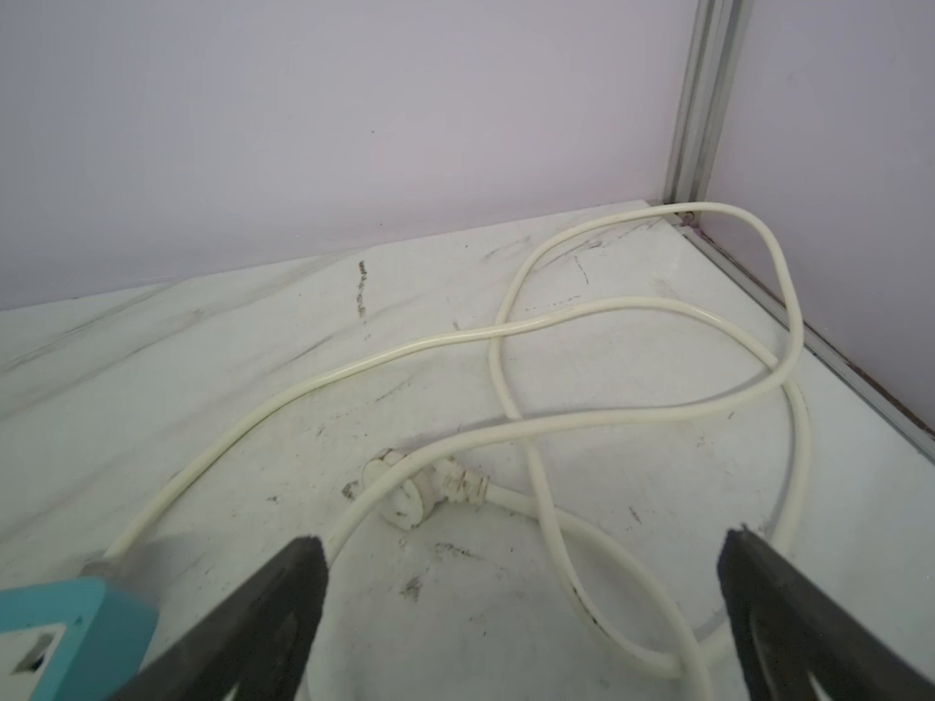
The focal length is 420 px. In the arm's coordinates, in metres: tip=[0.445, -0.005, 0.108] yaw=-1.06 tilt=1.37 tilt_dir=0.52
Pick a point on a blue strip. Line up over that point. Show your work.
Blue strip: pixel (35, 639)
Going straight down, the gripper lands at: (525, 682)
Offset right in the picture ≈ -0.158 m
Offset up in the picture ≈ 0.005 m
Picture right, in the arm's axes = (cos(yaw), sin(yaw)) = (cos(-1.06), sin(-1.06)) = (0.489, -0.872)
Picture up, in the arm's axes = (-sin(yaw), cos(yaw)) = (0.872, 0.489)
Move = offset right × picture right + offset up × picture up = -0.158 × (0.489, -0.872) + 0.005 × (0.872, 0.489) = (-0.073, 0.140) m
Target = tip + move = (0.445, -0.005) + (-0.073, 0.140) = (0.372, 0.135) m
Distance to move = √((-0.073)² + 0.140²) = 0.158 m
Lined up before moving (within 0.02 m)? 0.158 ≥ 0.02, so no
